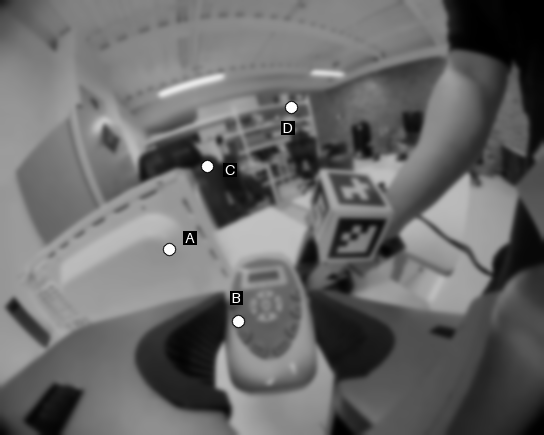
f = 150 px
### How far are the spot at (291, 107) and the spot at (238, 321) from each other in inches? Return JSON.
{"answer_in": 176.4}

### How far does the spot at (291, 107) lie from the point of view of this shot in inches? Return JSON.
{"answer_in": 135.0}

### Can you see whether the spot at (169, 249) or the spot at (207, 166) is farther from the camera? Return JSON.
{"answer": "spot at (207, 166)"}

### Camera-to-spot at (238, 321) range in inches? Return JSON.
{"answer_in": 3.0}

